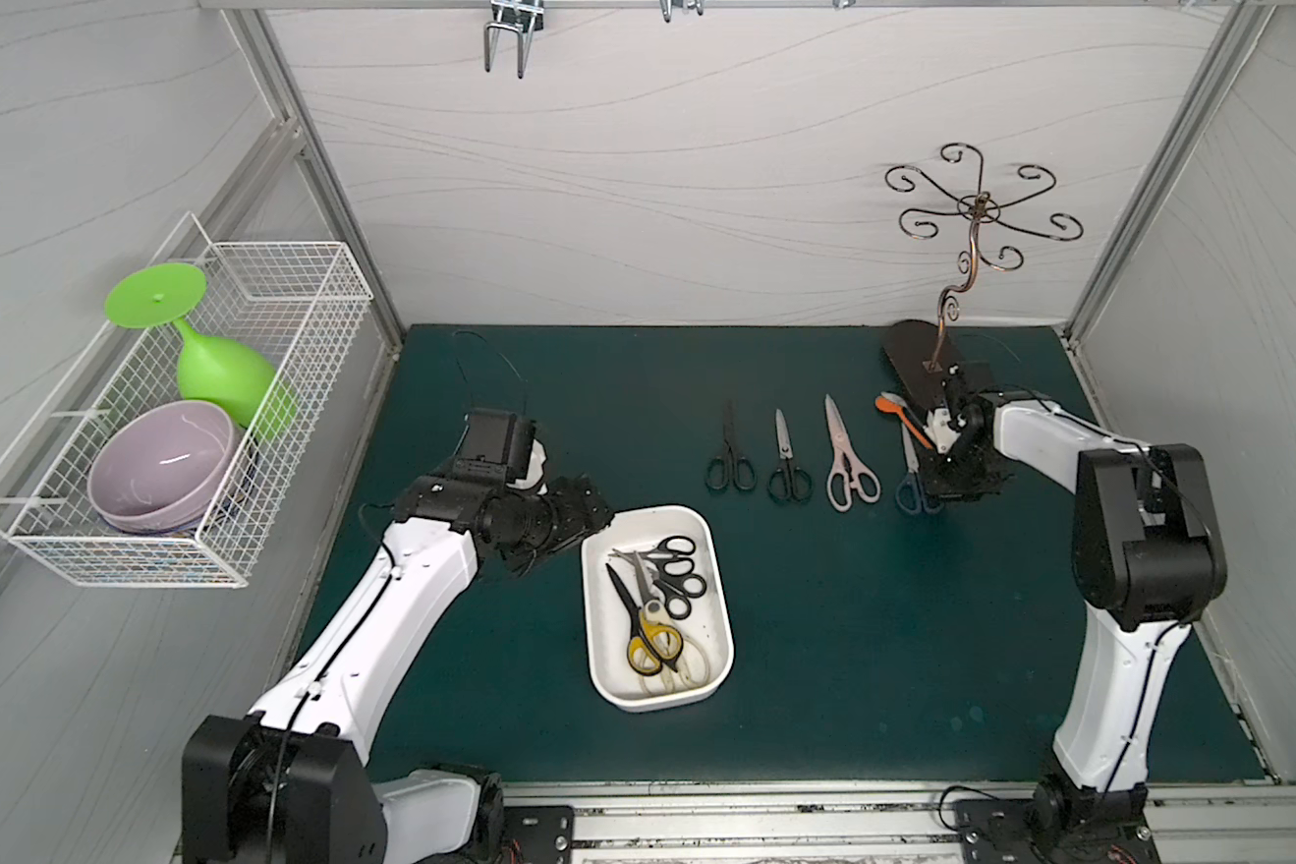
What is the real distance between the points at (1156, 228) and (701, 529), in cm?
80.9
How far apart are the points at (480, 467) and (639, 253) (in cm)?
58.0
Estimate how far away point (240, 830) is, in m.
0.404
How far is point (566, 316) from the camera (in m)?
1.263
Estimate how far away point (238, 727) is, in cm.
41.4
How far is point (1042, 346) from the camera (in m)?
1.226
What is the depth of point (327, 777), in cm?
39.5
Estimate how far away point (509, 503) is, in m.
0.624
